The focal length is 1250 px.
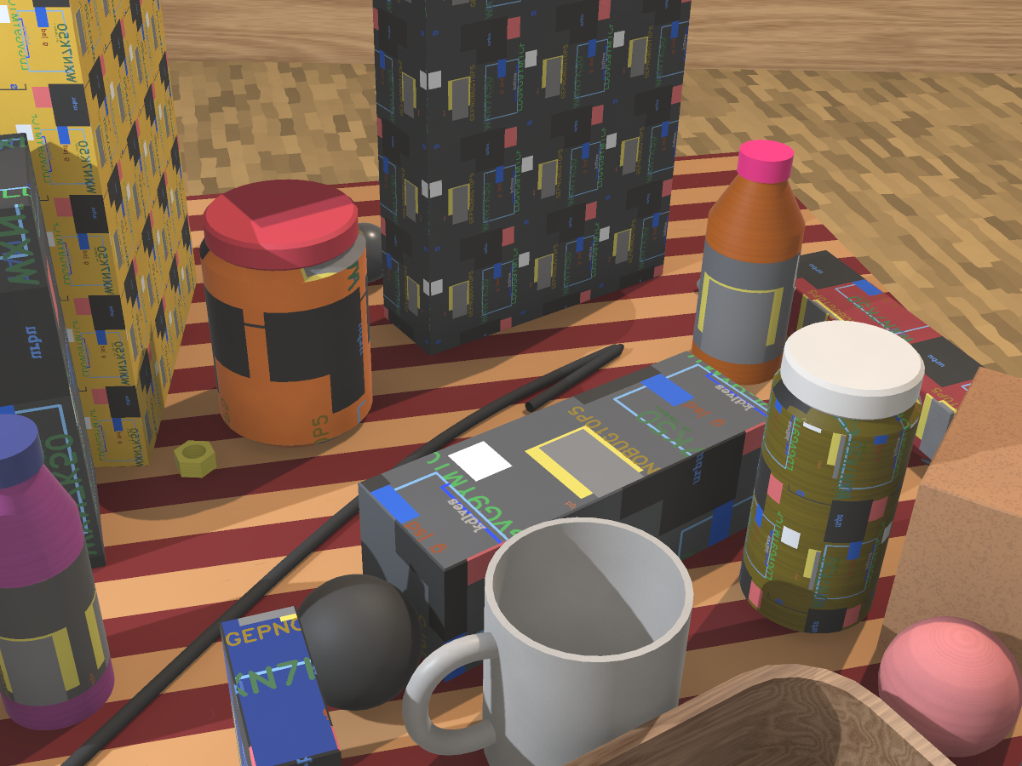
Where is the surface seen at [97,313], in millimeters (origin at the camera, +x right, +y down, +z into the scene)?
(-204, -34, 618)

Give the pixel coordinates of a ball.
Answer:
(952, 684)

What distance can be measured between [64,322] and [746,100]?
9.225 ft

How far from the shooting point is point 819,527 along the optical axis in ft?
1.773

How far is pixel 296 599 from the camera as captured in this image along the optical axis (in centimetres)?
59.2

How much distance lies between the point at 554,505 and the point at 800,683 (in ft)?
0.420

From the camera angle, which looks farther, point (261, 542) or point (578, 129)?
point (578, 129)

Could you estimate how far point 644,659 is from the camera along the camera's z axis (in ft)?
1.486

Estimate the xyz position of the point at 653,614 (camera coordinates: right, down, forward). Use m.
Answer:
(0.059, 0.096, 0.519)

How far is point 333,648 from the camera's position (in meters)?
0.504

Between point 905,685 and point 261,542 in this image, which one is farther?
point 261,542

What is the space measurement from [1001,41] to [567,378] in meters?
3.068

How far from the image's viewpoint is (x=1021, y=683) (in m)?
0.506

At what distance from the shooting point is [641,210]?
0.820 m

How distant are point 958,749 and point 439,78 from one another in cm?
41.8

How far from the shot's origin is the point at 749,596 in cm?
58.8

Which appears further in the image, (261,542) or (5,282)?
(261,542)

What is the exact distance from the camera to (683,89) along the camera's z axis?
3262 millimetres
